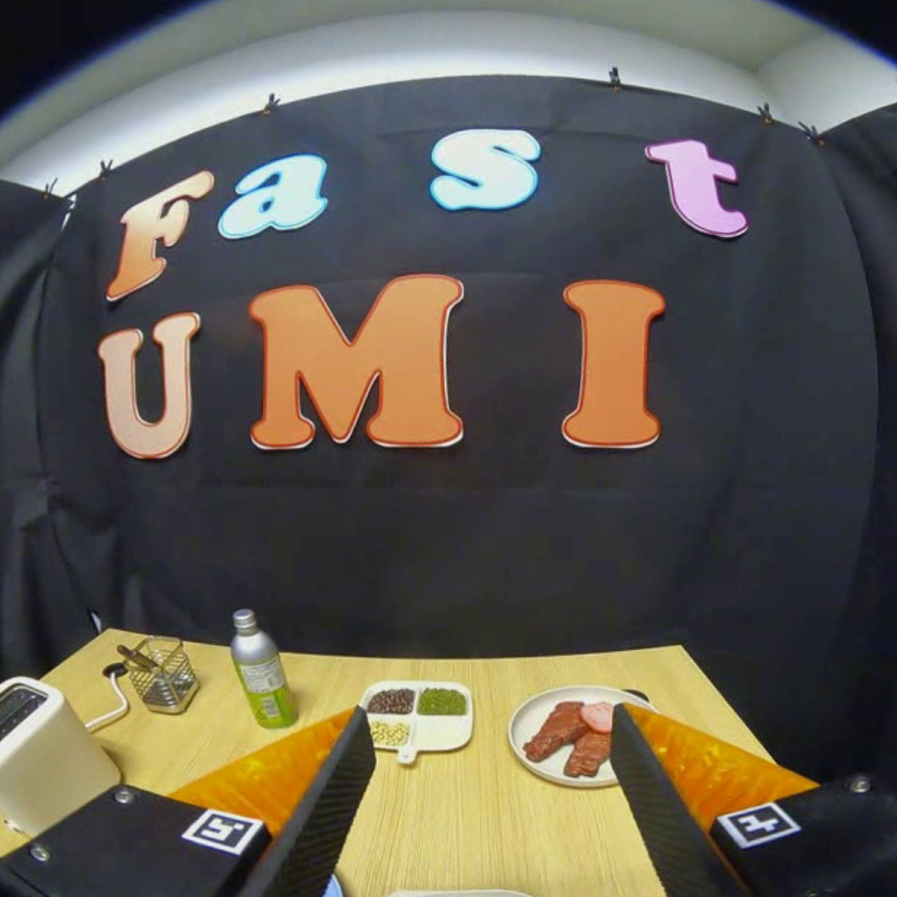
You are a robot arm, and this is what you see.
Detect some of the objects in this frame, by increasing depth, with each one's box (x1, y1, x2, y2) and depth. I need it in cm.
- brown meat piece: [564, 730, 612, 778], 50.4 cm
- green and silver bottle: [231, 609, 297, 728], 51.5 cm
- wire basket: [126, 637, 199, 714], 53.8 cm
- brown meat piece: [523, 701, 587, 762], 54.9 cm
- white divided tray: [359, 680, 474, 765], 55.1 cm
- white round plate: [507, 685, 653, 788], 58.6 cm
- light blue letter: [218, 154, 329, 240], 60.6 cm
- orange letter: [249, 275, 464, 449], 68.5 cm
- orange letter: [97, 313, 199, 459], 71.1 cm
- orange letter: [563, 281, 664, 449], 71.7 cm

